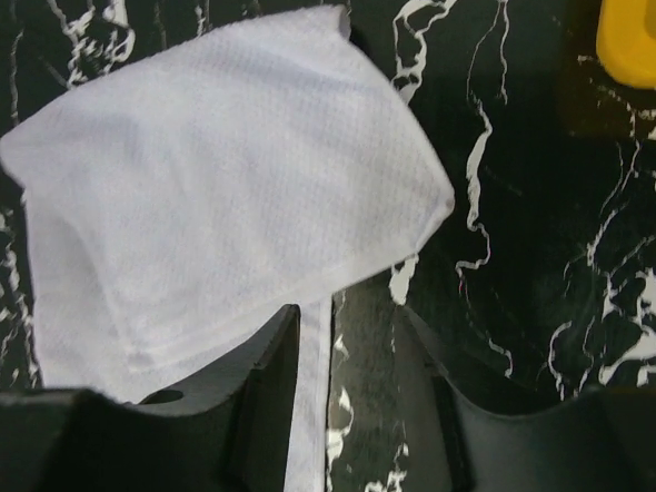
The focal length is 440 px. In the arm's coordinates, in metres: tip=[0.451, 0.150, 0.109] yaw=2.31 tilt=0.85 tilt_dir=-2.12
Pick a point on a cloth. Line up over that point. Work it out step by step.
Cloth: at (244, 171)
Where the gripper would land: (402, 284)
Gap right in the image ≈ -0.094 m
Gap up in the image ≈ 0.066 m
Image right, in the arm's axes = (cos(yaw), sin(yaw)) = (cos(2.31), sin(2.31)) = (-0.674, 0.739)
Image up, in the arm's axes = (-sin(yaw), cos(yaw)) = (-0.739, -0.674)
Move = gap right · image right + gap up · image up = -0.094 · (-0.674, 0.739) + 0.066 · (-0.739, -0.674) = (0.015, -0.114) m
Target = tip + move = (0.451, 0.150) + (0.015, -0.114) = (0.466, 0.036) m
Length of the move = √(0.015² + (-0.114)²) = 0.115 m
Lined up already (within 0.02 m)? 0.115 ≥ 0.02, so no
